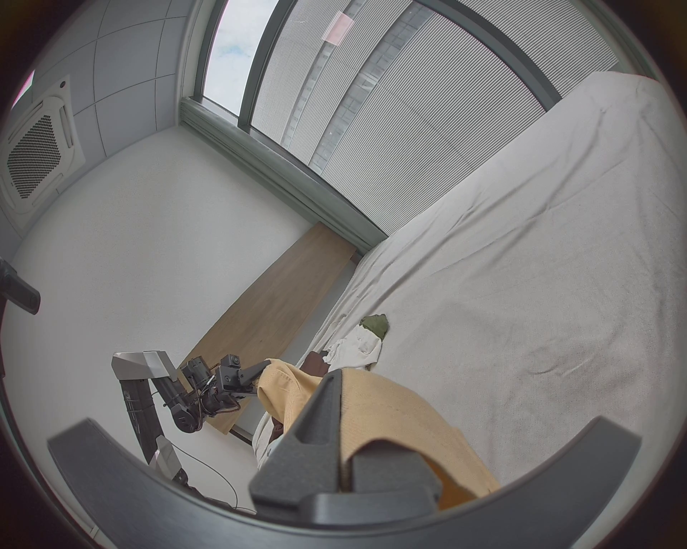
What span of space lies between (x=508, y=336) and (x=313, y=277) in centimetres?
112.2

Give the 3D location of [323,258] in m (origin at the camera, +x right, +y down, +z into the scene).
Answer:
(-0.138, -0.124, 1.338)

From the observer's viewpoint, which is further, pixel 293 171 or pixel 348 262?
pixel 348 262

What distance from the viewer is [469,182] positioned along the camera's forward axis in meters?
0.69

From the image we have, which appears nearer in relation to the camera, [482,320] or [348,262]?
[482,320]

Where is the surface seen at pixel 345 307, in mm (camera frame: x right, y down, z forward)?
(11, 161, 945)

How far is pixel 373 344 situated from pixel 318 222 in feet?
3.95

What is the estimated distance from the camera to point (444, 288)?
0.41m

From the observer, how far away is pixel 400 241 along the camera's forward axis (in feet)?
3.24

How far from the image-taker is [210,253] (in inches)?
40.54

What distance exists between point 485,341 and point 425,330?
149mm

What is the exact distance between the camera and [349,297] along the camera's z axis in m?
1.01

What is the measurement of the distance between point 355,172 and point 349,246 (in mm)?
570

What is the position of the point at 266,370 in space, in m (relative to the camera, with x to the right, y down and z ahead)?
(-0.124, 0.153, 0.266)

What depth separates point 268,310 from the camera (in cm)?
101.7

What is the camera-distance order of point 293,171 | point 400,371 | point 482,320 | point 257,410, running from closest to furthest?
point 482,320, point 400,371, point 257,410, point 293,171

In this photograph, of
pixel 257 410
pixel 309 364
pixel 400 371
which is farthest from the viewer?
pixel 257 410

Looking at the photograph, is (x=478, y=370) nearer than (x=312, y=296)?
Yes

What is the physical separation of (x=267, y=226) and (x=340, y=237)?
22.84 inches

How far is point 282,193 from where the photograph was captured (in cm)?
141.3

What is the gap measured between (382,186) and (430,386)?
3.951 ft

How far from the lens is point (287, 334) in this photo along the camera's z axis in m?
1.00

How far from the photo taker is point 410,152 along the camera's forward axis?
94.0cm
